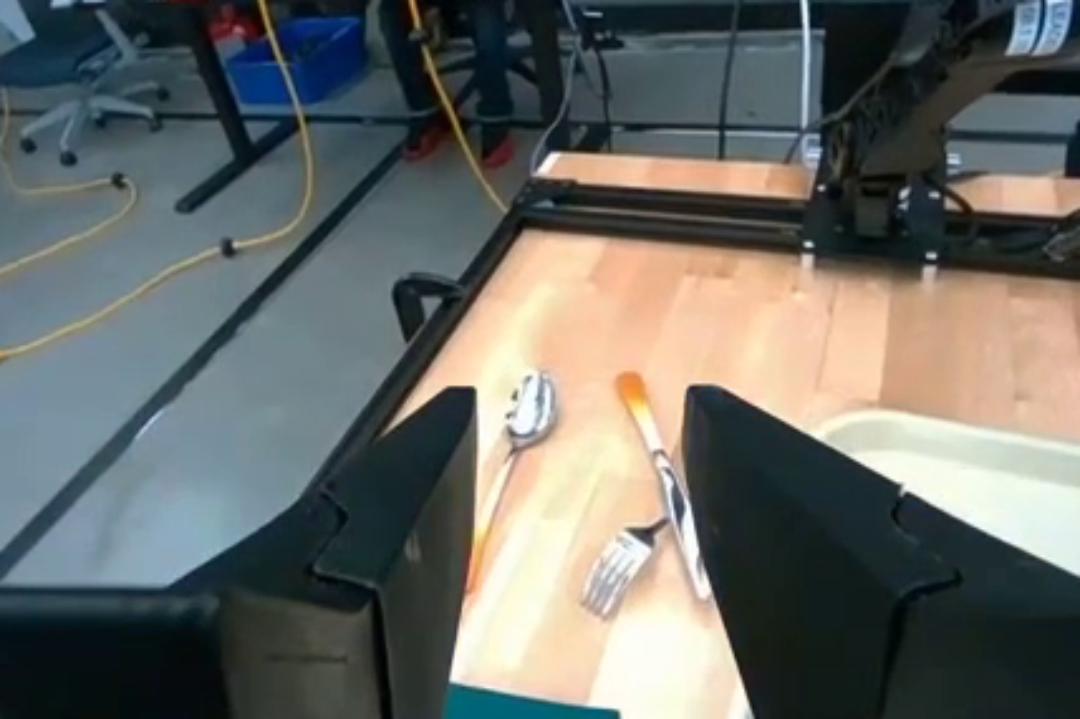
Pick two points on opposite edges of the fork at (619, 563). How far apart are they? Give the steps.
Physical span ≈ 6.8 cm
Edges: (590, 608), (646, 524)
Span in pixels = √((646 - 590)² + (608 - 524)²) = 101 px
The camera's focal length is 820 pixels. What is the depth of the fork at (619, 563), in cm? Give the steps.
Depth = focal length × physical span / span in pixels = 820 × 6.8 / 101 = 55.2 cm
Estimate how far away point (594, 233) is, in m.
0.901
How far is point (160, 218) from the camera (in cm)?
303.9
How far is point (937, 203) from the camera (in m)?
0.775
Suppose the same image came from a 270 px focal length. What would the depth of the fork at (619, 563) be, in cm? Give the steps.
Depth = focal length × physical span / span in pixels = 270 × 6.8 / 101 = 18.2 cm
